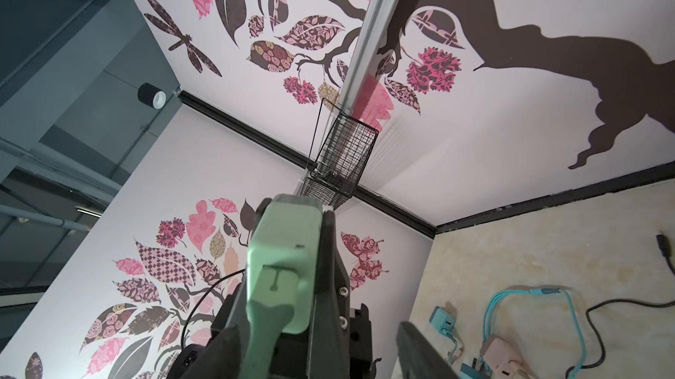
To be aimed dead at the plug at (x=285, y=259), I should move in my camera view up.
Looking down the gripper's axis, the fingertips are behind the plug at (x=285, y=259) by 1 centimetre.
